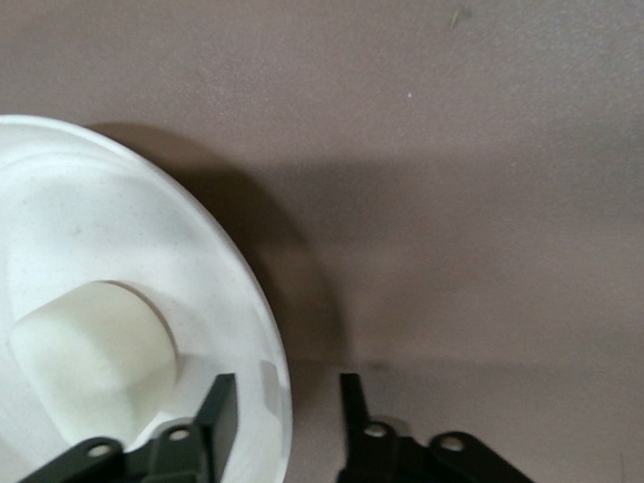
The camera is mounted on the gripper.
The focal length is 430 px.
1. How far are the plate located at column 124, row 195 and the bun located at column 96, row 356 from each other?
61mm.
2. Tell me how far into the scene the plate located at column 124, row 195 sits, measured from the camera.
164mm.
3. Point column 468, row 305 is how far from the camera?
147mm.
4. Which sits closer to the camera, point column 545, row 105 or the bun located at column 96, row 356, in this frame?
Point column 545, row 105.
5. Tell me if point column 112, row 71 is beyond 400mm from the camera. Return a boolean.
False
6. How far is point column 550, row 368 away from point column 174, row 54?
171mm.
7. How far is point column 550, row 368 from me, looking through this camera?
145mm.
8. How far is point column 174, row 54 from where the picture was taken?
153mm.
